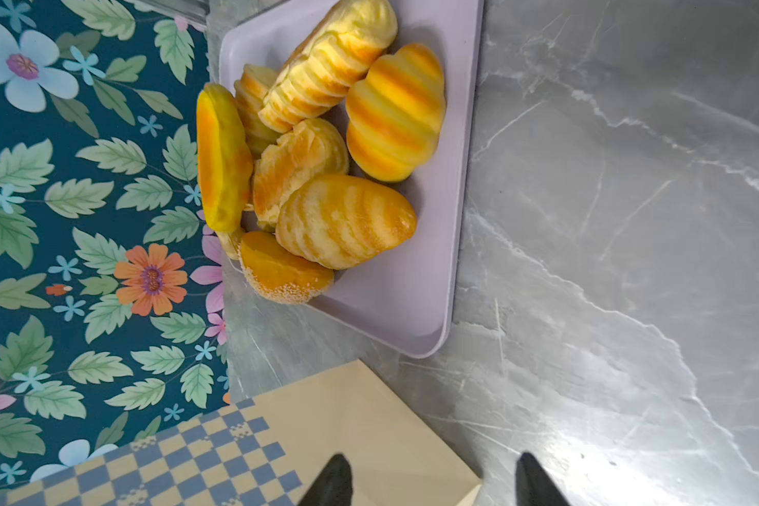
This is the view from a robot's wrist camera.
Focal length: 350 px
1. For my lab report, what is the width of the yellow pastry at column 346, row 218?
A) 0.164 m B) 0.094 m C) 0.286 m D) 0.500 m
B) 0.094 m
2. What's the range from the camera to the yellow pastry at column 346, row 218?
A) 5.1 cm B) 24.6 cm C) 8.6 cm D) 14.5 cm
B) 24.6 cm
